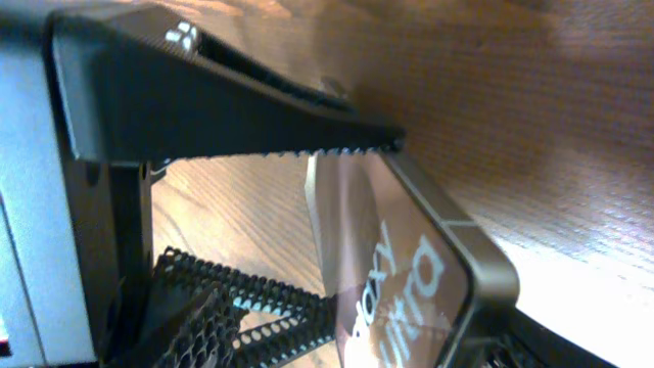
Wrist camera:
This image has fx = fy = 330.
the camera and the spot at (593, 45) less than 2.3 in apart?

No

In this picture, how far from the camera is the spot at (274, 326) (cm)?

12.4 cm

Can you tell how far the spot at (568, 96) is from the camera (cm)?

12.2 cm

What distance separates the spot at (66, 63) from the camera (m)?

0.043 m

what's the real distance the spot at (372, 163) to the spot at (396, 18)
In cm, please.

11.3 cm

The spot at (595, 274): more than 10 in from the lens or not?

No

